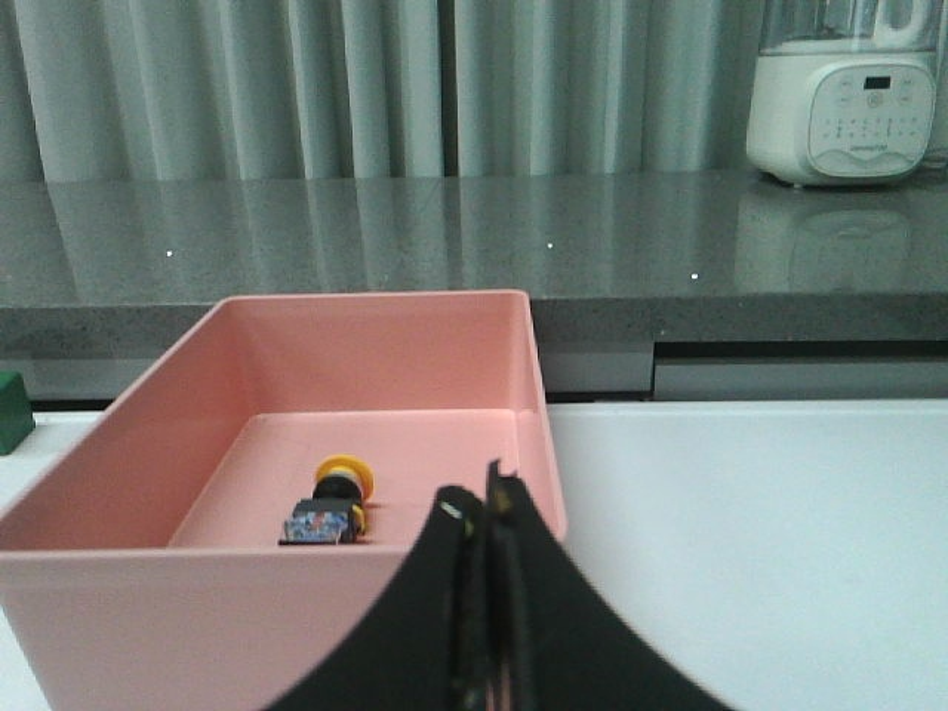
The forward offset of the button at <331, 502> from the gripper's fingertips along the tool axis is 26.8 centimetres.
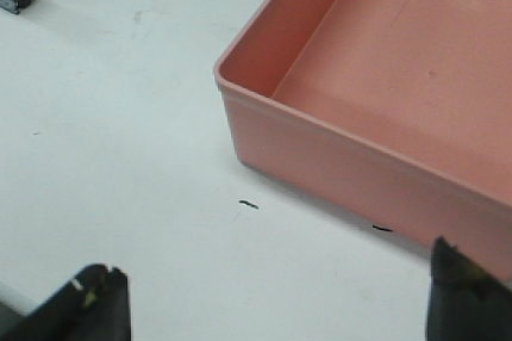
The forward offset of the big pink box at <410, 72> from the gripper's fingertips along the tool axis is 39.2 centimetres.
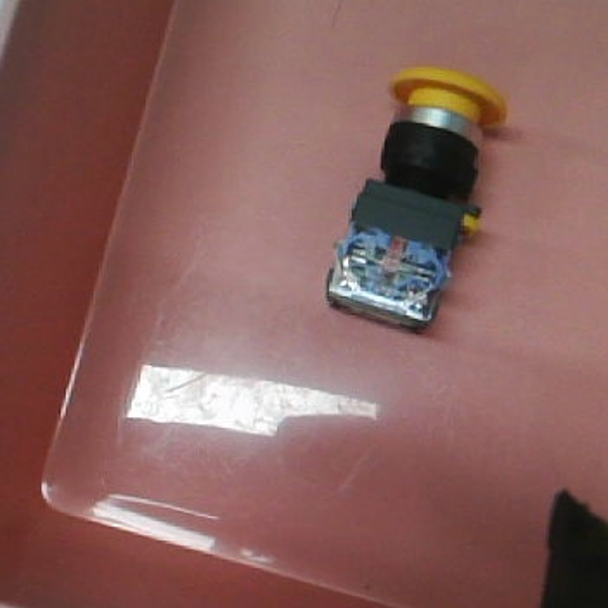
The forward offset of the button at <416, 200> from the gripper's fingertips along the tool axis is 17.2 centimetres.
